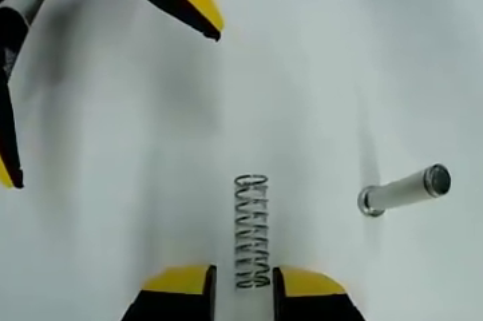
Prompt: How far does the camera sit from the spring? Tell me briefly.
Response: Estimated at 13.1 cm.

Prompt: How far does the camera sit from the upright pin? Tell me briefly.
Response: Estimated at 9.6 cm.

Prompt: Distance, the upright pin at [404, 189] to the spring at [253, 226]? Tell me briefly.
Response: Close to 7.1 cm.

Prompt: Please work out how wide the spring is. Tell me briefly.
Response: I'd put it at 1.6 cm.

